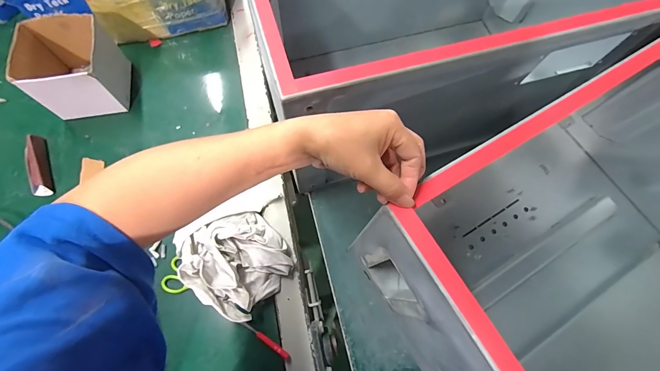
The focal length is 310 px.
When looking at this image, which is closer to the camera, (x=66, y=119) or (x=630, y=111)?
(x=630, y=111)

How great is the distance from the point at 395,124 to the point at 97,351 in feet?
0.816

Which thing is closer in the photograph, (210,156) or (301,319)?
(210,156)

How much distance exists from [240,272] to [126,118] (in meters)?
0.396

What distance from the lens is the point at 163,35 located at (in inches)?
27.06

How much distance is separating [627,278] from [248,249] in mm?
678

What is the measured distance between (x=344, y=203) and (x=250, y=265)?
19.5 cm

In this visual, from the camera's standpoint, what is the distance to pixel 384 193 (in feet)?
0.812

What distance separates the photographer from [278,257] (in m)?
0.508

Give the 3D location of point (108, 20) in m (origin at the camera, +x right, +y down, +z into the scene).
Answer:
(-0.441, -0.329, 0.625)

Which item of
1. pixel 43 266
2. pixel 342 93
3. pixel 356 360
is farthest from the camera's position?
pixel 356 360

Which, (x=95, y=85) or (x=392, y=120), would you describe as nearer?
(x=392, y=120)

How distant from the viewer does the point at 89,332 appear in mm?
191

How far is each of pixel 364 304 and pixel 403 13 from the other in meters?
0.588

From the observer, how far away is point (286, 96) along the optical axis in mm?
303

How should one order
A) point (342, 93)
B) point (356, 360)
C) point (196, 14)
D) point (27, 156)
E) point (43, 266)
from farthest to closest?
point (196, 14) > point (27, 156) > point (356, 360) > point (342, 93) > point (43, 266)

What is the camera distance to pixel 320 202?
591 mm

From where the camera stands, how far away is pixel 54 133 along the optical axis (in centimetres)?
61.5

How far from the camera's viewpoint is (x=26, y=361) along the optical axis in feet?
0.539

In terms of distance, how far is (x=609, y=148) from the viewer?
2.052ft

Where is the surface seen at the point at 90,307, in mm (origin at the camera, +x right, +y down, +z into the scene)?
(-152, 77, 199)

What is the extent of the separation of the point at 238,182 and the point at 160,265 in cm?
38.9

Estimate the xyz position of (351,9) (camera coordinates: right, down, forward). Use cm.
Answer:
(4.3, -34.7, 61.7)
